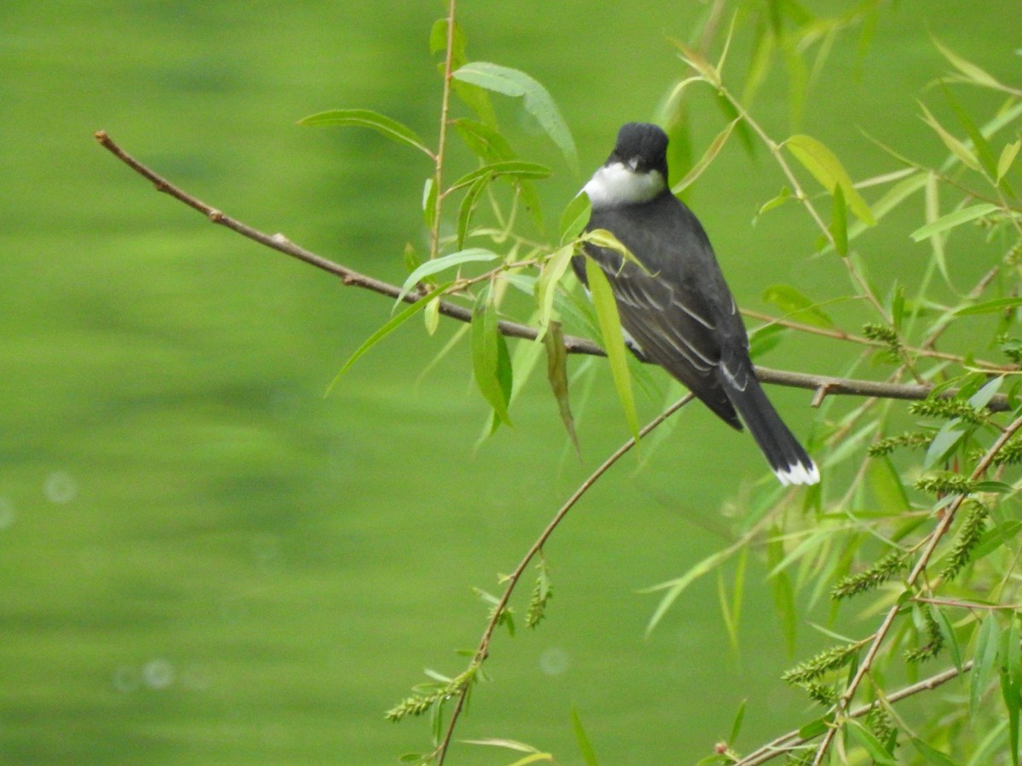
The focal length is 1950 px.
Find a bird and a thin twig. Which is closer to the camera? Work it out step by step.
Bird: at (679, 294), depth ≈ 101.2 cm
Thin twig: at (507, 327), depth ≈ 78.7 cm
Depths: 78.7 < 101.2
Closer: thin twig
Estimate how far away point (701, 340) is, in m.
0.981
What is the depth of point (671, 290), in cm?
101.4
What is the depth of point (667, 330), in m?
0.991
